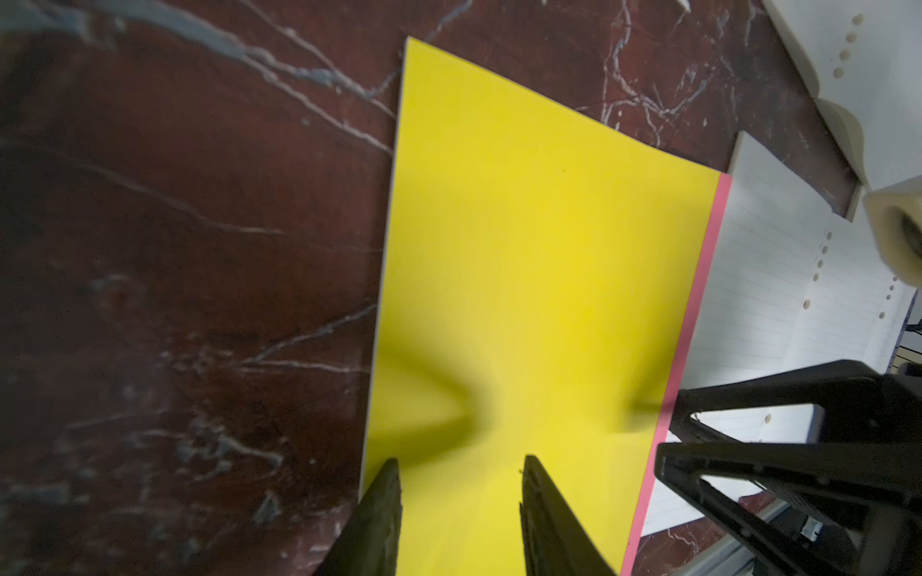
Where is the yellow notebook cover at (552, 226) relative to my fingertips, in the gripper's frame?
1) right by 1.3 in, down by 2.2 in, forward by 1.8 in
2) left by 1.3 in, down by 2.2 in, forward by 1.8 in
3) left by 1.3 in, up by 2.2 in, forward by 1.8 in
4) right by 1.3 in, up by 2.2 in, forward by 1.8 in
4

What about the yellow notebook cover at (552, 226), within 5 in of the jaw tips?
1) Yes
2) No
1

